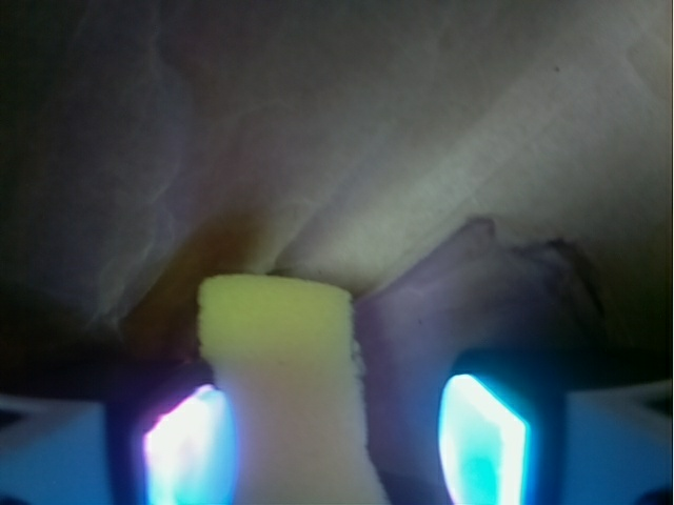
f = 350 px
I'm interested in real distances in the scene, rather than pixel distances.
**Question:** how far the point at [530, 124] from the point at [544, 108]
**Answer:** around 0.3 cm

**Question:** Where along the depth axis is the point at [544, 108], counting from the camera?
**Answer:** around 5.6 cm

**Question:** how far is the point at [520, 99] from the point at [516, 88] in real life
**Answer:** around 0.2 cm

**Question:** Is the point at [520, 99] more distant from the camera than 8.7 cm? Return a boolean.
**Answer:** false

**Question:** For this image, determine the depth of the point at [506, 58].
**Answer:** around 5.5 cm

